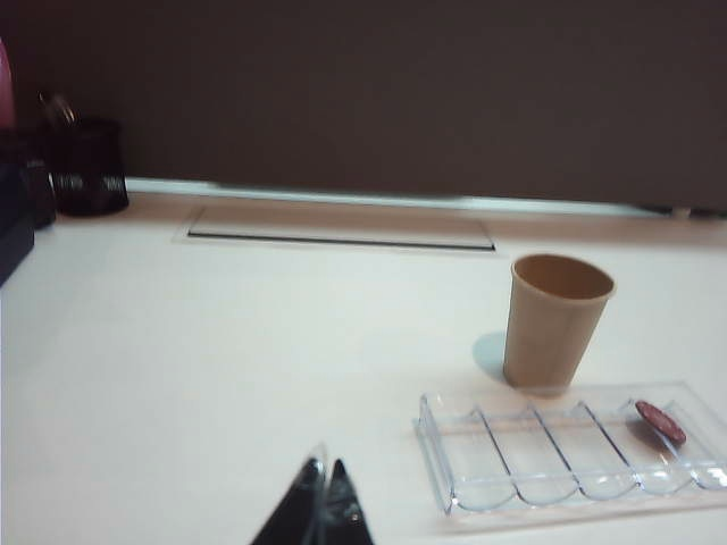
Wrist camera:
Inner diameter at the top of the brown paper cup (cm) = 7 cm
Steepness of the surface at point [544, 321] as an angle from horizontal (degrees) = 81°
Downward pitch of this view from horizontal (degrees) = 28°
